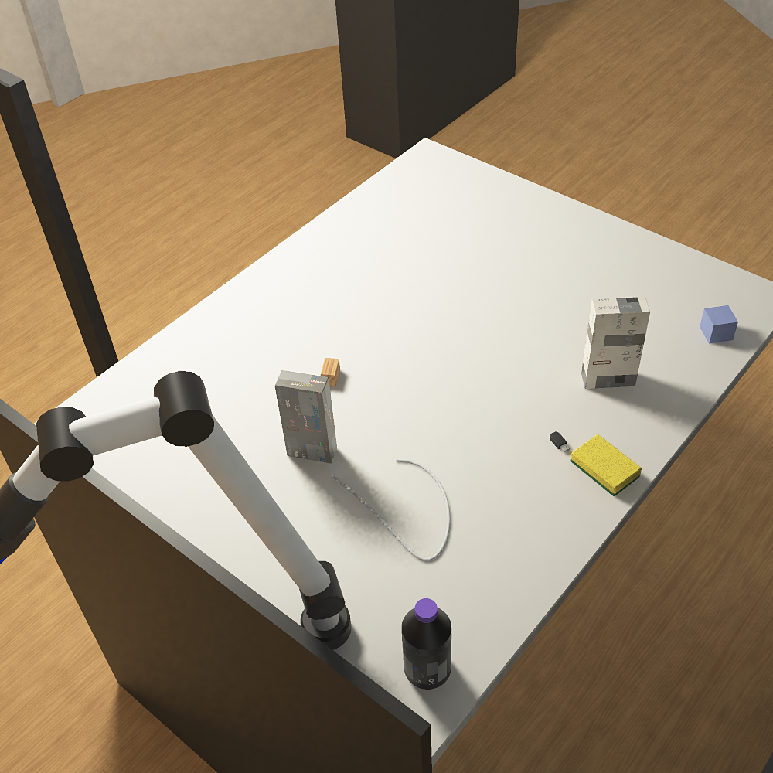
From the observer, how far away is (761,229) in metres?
3.53

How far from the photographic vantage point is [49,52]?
13.569 ft

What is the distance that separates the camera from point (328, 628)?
144.9cm

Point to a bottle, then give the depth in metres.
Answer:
[427, 645], 1.336 metres

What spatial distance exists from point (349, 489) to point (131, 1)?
10.545ft

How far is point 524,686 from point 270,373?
3.465ft

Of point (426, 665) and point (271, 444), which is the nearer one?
point (426, 665)

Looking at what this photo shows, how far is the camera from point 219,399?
182.7 centimetres

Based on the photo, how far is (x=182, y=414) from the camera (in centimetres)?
104.5

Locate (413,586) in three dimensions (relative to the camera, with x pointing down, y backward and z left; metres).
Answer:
(0.308, -1.537, -0.042)

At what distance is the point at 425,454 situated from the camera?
67.60 inches

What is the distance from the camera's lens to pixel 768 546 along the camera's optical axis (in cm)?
262.4

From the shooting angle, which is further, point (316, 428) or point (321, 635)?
point (316, 428)

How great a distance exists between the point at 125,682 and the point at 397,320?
1125mm

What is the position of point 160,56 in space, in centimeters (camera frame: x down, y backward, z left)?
(-144.2, -435.1, 98.7)

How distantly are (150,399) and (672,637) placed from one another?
1.78 meters

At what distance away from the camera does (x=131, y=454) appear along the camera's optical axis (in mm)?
1744

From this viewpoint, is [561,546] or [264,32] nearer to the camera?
[561,546]
